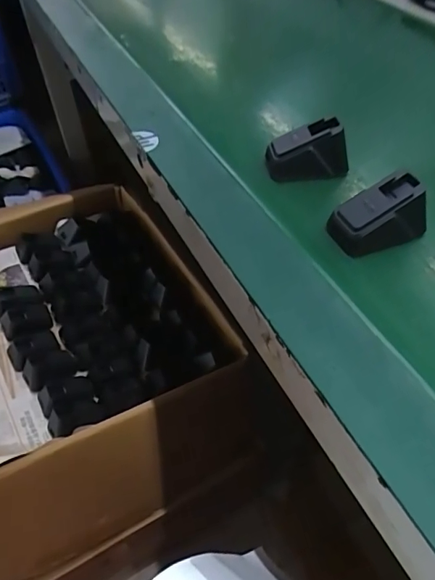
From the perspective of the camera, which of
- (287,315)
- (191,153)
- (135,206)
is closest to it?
(287,315)

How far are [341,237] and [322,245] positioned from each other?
16 millimetres

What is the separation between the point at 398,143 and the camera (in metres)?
0.963

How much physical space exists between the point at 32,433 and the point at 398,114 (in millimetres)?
885

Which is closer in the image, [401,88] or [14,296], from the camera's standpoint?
[14,296]

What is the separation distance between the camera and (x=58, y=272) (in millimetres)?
719

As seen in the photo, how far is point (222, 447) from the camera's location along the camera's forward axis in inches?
28.19

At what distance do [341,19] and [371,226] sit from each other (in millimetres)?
701

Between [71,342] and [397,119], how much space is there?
2.537 ft

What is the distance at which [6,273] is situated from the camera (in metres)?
0.737

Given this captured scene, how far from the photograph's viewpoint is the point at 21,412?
60.9cm

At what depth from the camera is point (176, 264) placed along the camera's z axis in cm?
71.5

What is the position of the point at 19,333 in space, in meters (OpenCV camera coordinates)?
(-0.283, 0.062, 0.648)

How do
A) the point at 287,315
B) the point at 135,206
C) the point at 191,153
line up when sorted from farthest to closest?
the point at 135,206, the point at 191,153, the point at 287,315

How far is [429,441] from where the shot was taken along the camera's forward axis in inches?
9.33

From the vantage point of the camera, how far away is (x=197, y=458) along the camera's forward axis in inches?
27.77

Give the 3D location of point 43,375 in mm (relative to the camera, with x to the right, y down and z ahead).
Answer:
(-241, 119, 626)

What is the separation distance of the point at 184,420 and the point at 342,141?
0.450 metres

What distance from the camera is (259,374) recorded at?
662 millimetres

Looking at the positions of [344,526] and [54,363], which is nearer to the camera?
[54,363]

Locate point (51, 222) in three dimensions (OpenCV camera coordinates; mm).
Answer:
(-279, -113, 761)

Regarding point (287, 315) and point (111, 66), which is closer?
point (287, 315)

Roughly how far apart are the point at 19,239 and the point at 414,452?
690 mm
